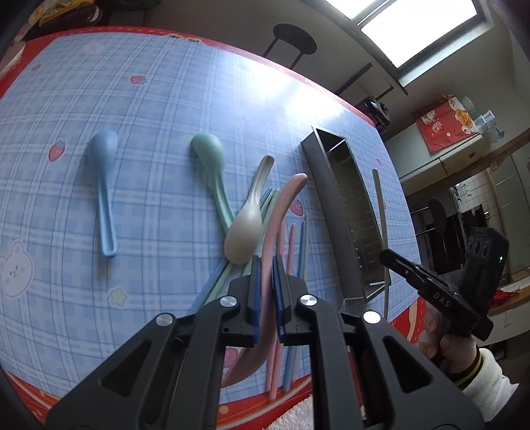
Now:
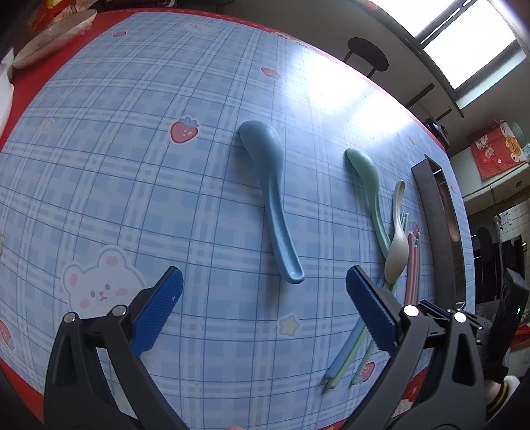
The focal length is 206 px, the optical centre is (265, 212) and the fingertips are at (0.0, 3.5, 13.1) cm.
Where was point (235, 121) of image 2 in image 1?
[91, 134]
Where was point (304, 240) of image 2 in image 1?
[128, 224]
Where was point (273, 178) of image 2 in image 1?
[101, 176]
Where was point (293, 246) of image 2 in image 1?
[112, 228]
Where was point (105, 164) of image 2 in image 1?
[14, 185]
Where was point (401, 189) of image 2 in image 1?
[267, 164]
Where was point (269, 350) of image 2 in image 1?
[104, 316]
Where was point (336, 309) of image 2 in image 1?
[164, 286]
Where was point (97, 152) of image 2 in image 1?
[11, 177]
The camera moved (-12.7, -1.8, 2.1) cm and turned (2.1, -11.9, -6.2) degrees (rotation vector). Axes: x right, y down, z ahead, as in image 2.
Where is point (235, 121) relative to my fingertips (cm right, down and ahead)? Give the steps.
Same point in image 1: (91, 134)
Lens distortion: too large to triangulate
Depth by eye ≈ 18.1 cm
Right of the camera ≈ -2.9 cm
Down from the camera ≈ -8.7 cm
From the fingertips = (right, down, depth) - fingertips = (-2.9, -8.7, 18.1) - (0.0, 3.5, 13.1) = (-2.9, -12.2, 5.0) cm
If I closed now, would that point be between the fingertips? no
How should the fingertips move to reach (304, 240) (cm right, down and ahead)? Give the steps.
Same point in image 1: (128, 224)
Lens distortion: too large to triangulate
Depth by eye ≈ 16.7 cm
Right of the camera = (x - centre x) · depth / focal length = (304 - 265) · 16.7 / 206 = 3.2 cm
Down from the camera = (y - centre y) · depth / focal length = (240 - 212) · 16.7 / 206 = 2.3 cm
From the fingertips = (right, down, depth) - fingertips = (3.2, 2.3, 16.7) - (0.0, 3.5, 13.1) = (3.2, -1.2, 3.6) cm
If I closed now, would that point be between the fingertips? no
